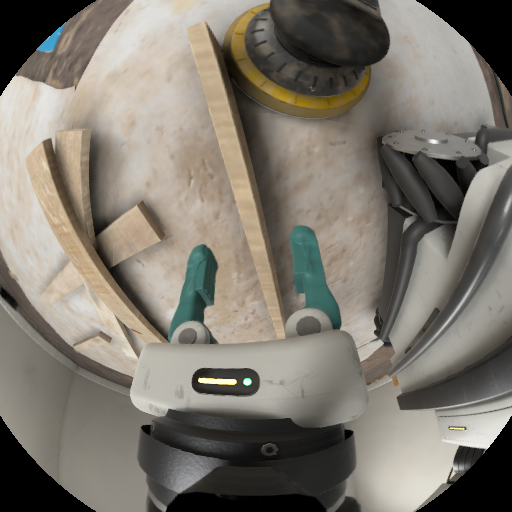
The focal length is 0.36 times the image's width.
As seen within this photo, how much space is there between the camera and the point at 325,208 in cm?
19.9

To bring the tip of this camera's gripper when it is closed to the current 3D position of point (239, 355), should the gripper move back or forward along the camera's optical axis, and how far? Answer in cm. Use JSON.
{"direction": "back", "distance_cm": 7.8}

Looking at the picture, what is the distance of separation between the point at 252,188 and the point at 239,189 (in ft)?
0.036

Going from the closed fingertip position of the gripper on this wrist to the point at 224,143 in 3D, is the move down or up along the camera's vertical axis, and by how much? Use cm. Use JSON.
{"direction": "up", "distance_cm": 7.5}

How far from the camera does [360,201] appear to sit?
0.194 m

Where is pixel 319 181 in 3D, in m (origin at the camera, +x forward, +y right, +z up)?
(0.179, 0.069, 0.081)

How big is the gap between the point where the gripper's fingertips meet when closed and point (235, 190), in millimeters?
49

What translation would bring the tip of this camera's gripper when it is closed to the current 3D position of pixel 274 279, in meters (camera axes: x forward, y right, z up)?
(0.087, 0.025, -0.032)

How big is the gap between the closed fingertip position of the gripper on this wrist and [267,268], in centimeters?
6.6

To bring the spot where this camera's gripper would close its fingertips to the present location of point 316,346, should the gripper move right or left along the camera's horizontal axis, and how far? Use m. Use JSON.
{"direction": "right", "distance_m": 0.019}

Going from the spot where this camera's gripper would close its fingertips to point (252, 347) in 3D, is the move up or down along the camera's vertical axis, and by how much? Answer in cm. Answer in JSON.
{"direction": "down", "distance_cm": 3.0}

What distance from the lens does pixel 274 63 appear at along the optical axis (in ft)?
0.259

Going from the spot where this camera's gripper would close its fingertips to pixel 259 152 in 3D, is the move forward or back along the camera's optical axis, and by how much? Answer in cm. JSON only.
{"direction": "forward", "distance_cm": 3.6}

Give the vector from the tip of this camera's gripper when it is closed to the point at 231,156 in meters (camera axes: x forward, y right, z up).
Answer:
(-0.006, -0.015, 0.067)

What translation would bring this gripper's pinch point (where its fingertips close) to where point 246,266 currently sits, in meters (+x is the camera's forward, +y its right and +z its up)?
(0.126, -0.010, -0.019)

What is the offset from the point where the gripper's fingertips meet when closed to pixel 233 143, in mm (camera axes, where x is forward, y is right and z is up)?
(-13, -13, 74)

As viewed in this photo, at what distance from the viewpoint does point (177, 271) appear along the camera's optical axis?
0.249 m

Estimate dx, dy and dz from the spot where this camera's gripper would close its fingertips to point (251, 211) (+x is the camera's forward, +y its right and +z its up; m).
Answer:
(0.022, -0.001, 0.032)

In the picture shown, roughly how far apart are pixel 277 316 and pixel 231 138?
0.218m

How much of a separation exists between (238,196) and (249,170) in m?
0.024
